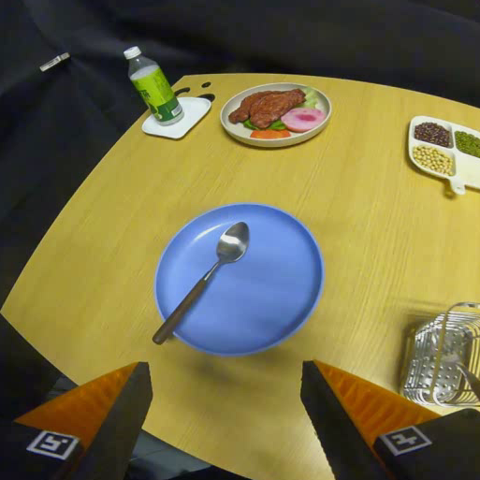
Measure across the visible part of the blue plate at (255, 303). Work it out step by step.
Physical size: about 20.2 cm
Edge pixels: (154, 279), (323, 279)
Size in the image = 323 - 154 = 169 px
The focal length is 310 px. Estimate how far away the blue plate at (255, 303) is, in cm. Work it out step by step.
Distance from the camera = focal length * physical size / size in the image = 310 * 20.2 / 169 = 37.1 cm
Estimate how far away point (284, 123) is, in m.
0.473
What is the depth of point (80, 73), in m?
0.705
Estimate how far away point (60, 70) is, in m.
0.644
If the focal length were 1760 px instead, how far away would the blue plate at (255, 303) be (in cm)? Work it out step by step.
Distance from the camera = focal length * physical size / size in the image = 1760 * 20.2 / 169 = 210.4 cm
